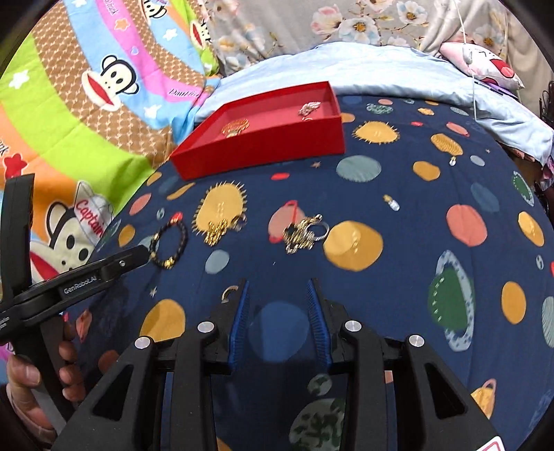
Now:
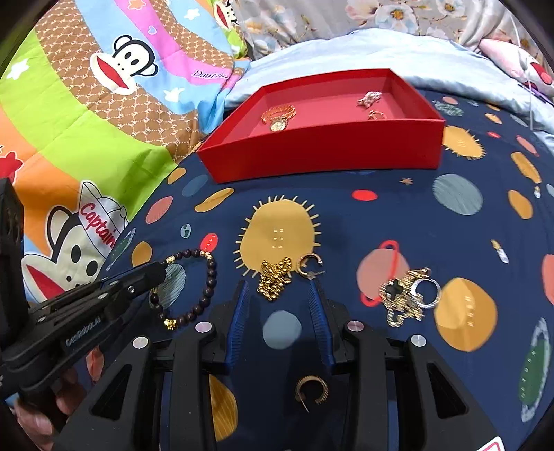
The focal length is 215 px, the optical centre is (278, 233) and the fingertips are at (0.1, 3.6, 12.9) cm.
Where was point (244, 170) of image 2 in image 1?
[205, 170]
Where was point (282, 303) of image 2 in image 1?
[218, 246]
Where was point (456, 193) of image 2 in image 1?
[356, 168]
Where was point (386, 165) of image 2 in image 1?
[306, 155]
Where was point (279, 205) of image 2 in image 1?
[222, 187]
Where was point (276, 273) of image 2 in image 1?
[216, 229]
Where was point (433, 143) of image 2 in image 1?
[338, 135]
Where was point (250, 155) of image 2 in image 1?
[210, 158]
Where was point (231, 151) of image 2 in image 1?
[196, 155]
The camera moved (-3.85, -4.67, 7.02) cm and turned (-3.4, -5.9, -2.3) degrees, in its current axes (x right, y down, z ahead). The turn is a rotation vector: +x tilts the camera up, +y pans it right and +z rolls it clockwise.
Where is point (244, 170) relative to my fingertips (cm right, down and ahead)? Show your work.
Match in image 1: (205, 170)
Lens distortion: too large to triangulate
Estimated depth: about 21.5 cm
Right of the camera: about -3.5 cm
Down from the camera: about -6.5 cm
Offset = (right, down, depth) - fingertips = (-3.5, -6.5, 21.5) - (0.1, 3.6, 12.9) = (-3.6, -10.1, 8.6) cm
Would closing now pinch that exact spot? no
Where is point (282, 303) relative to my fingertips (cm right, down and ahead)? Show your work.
Match in image 1: (218, 246)
Lens distortion: small
With the camera's turn undone = (218, 246) rotated by (3.4, 5.9, 2.3) degrees = (241, 231)
Disparity in y = 231 - 303 = -72 px
Pixels from centre = 231 - 233 = -2 px
Depth = (focal length * move down - pixels from centre * move ahead) / disparity = (215 * (-4.67) - (-2) * 7.02) / (-72) = (-1004.05 - (-14.04)) / (-72) = -990.01 / (-72) = 13.8 cm
Right of the camera: about 0.2 cm
Down from the camera: about 4.6 cm
Offset = (right, down, depth) - fingertips = (0.2, 4.6, 13.8) - (0.1, 3.6, 12.9) = (0.1, 1.0, 0.9) cm
Would closing now pinch that exact spot? maybe
